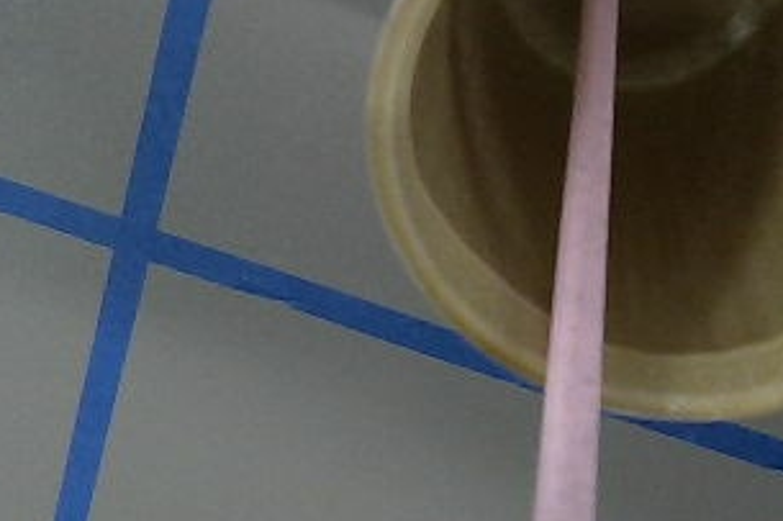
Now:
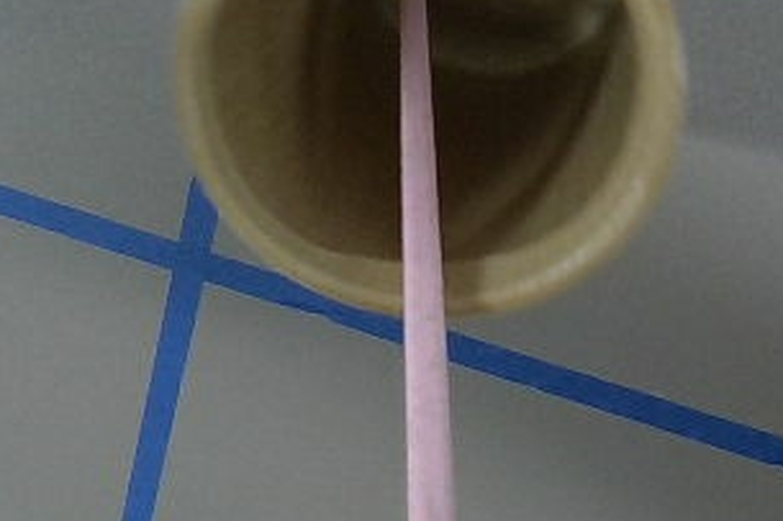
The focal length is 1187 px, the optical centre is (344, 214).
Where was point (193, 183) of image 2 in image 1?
[140, 155]
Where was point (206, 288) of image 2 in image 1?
[151, 269]
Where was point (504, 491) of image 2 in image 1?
[477, 492]
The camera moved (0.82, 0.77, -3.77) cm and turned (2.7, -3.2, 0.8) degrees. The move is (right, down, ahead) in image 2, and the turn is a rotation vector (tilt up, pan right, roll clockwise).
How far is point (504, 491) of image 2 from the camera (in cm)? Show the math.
In image 1: (477, 492)
Lens distortion: small
Without the rotation = (477, 492) rotated by (-2.7, 3.2, -0.8) degrees = (551, 552)
Shift in y = 552 − 491 = 61 px
Pixels from centre = 552 − 214 = 338 px
Depth = (focal length × move down − pixels from centre × move ahead) ÷ shift = (1187 × 0.77 − 338 × (-3.77)) ÷ 61 = (913.99 − (-1274.26)) ÷ 61 = 2188.25 ÷ 61 = 35.9 cm
